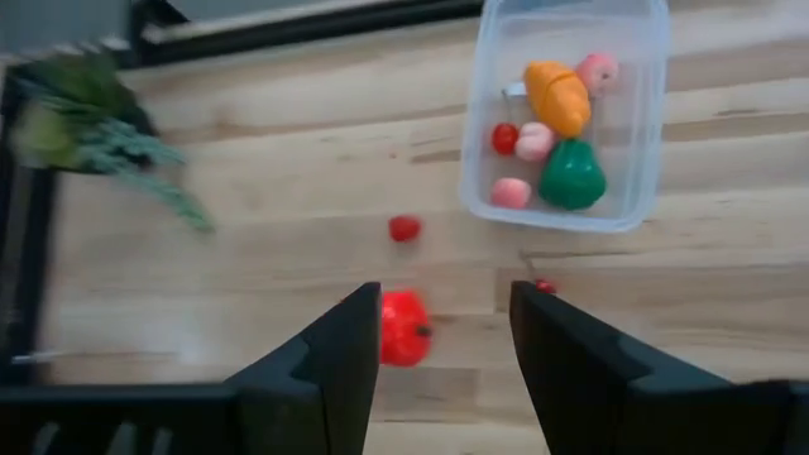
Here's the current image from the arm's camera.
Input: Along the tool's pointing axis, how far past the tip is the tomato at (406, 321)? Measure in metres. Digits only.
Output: 0.168
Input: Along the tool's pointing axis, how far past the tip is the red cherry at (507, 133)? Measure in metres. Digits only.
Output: 0.248
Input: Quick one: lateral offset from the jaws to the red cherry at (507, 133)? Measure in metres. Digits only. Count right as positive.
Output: 0.067
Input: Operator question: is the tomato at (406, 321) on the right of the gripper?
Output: No.
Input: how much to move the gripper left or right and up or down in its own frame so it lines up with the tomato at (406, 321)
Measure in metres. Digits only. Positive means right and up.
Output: (-0.016, -0.119)
